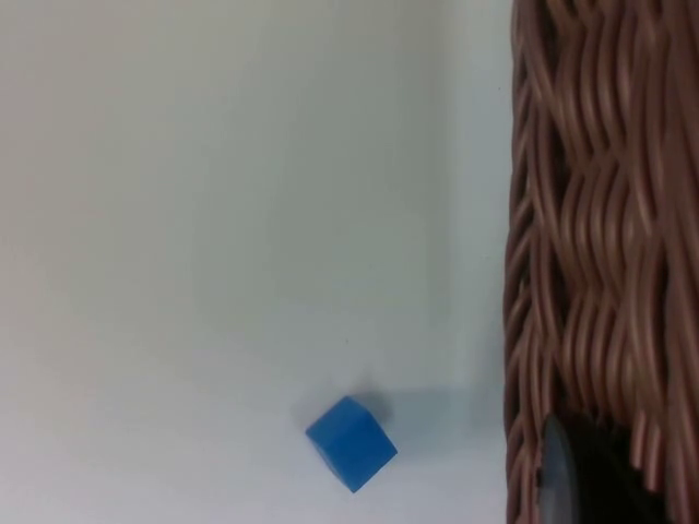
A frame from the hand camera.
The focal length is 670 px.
A gripper closing on the big blue block at (351, 441) needs an opening of about 3.9 cm.
The distance from the camera to the big blue block at (351, 441) comes out to 32.7 cm.
